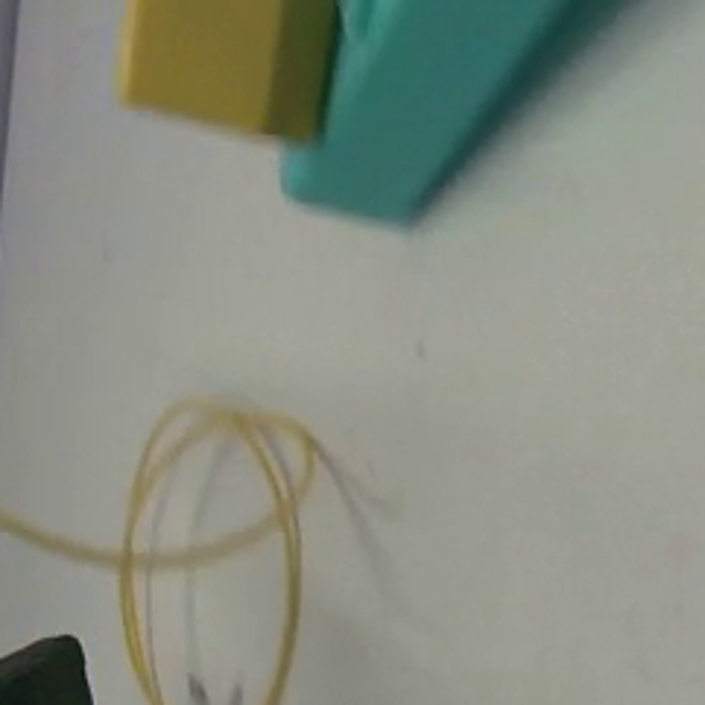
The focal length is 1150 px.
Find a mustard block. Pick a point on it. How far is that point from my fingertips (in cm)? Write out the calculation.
Where the fingertips would meet: pixel (412, 669), depth ~ 14.9 cm
Mustard block: pixel (232, 19), depth ~ 25.4 cm
Ahead = object depth - fingertip depth = 25.4 - 14.9 = 10.5 cm
Right of the fingertips ~ -4.4 cm
Down from the fingertips ~ -13.1 cm
Distance = sqrt(ahead**2 + right**2 + down**2) = sqrt(10.5**2 + (-4.4)**2 + (-13.1)**2) = 17.4 cm
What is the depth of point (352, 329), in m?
0.328
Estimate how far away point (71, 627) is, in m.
0.541
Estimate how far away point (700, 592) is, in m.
0.211
